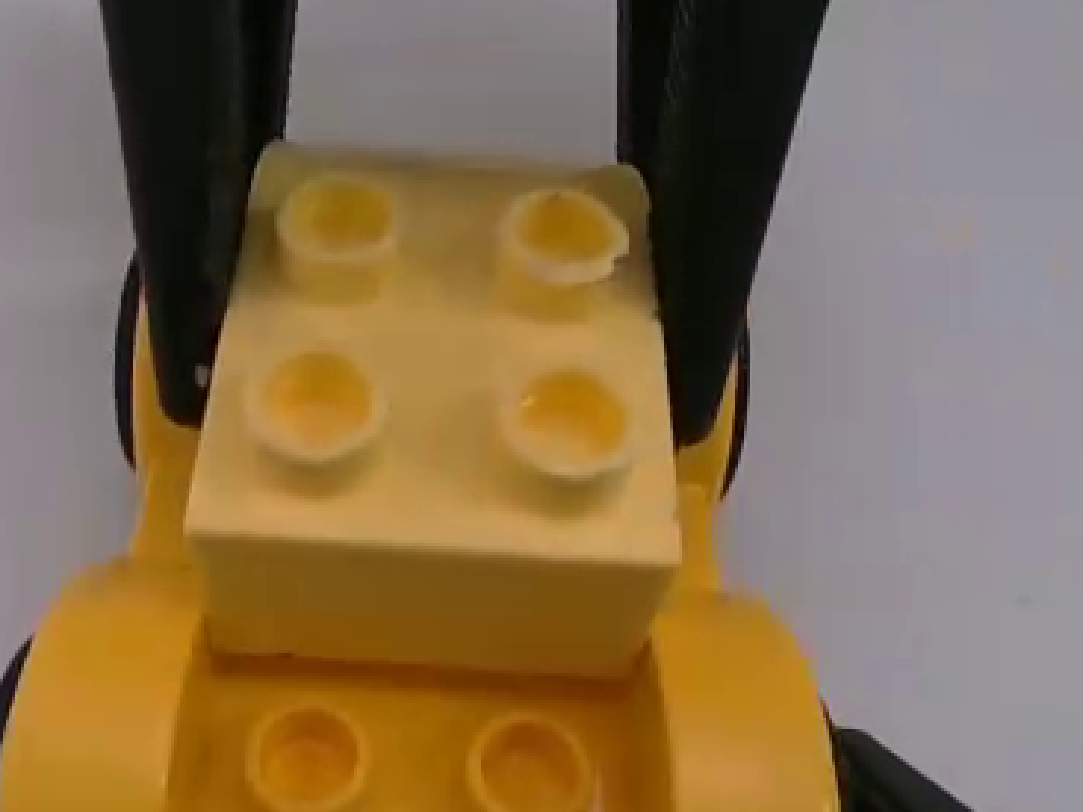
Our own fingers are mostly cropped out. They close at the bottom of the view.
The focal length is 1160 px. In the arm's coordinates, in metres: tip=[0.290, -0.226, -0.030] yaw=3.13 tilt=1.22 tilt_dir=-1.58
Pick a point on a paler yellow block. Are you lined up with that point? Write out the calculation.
Paler yellow block: pixel (441, 441)
Spot straight below the gripper: (423, 804)
Gap right in the image ≈ 0.002 m
Gap up in the image ≈ 0.012 m
Image right, in the arm's axes = (cos(yaw), sin(yaw)) = (cos(3.13), sin(3.13)) = (-1.000, 0.012)
Image up, in the arm's axes = (-sin(yaw), cos(yaw)) = (-0.012, -1.000)
Move = gap right × image right + gap up × image up = 0.002 × (-1.000, 0.012) + 0.012 × (-0.012, -1.000) = (-0.002, -0.012) m
Goal = tip + move = (0.290, -0.226) + (-0.002, -0.012) = (0.288, -0.238) m
Length of the move = √((-0.002)² + (-0.012)²) = 0.012 m
Lined up (within 0.02 m)? 0.012 < 0.02, so yes
